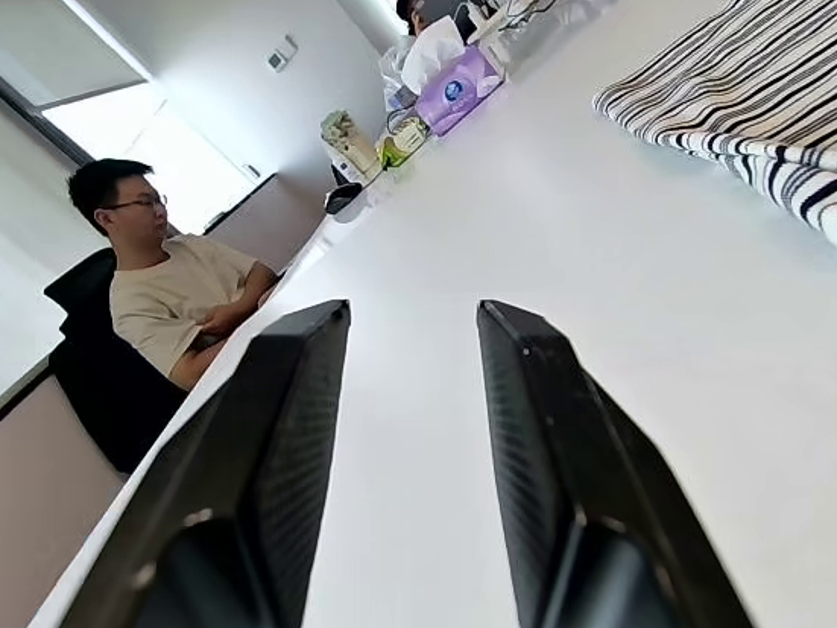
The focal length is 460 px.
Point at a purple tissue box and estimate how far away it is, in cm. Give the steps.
Pixel: (456, 91)
Endpoints: (424, 121), (488, 62)
Apparent size = sqrt((488 - 424)^2 + (121 - 62)^2) = 87 px
Real size ≈ 11.6 cm
Distance = focal length * real size / apparent size = 460 * 11.6 / 87 = 61.3 cm
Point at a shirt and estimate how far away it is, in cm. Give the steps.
Pixel: (158, 304)
Endpoints: (126, 340), (215, 243)
Apparent size = sqrt((215 - 126)^2 + (340 - 243)^2) = 132 px
Real size ≈ 38.3 cm
Distance = focal length * real size / apparent size = 460 * 38.3 / 132 = 133.5 cm
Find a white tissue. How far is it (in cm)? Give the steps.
Pixel: (439, 46)
Endpoints: (402, 79), (456, 30)
Apparent size = sqrt((456 - 402)^2 + (79 - 30)^2) = 73 px
Real size ≈ 10.2 cm
Distance = focal length * real size / apparent size = 460 * 10.2 / 73 = 64.3 cm
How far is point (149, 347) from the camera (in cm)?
122.0
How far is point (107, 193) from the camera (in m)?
1.17
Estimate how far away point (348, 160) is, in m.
1.05
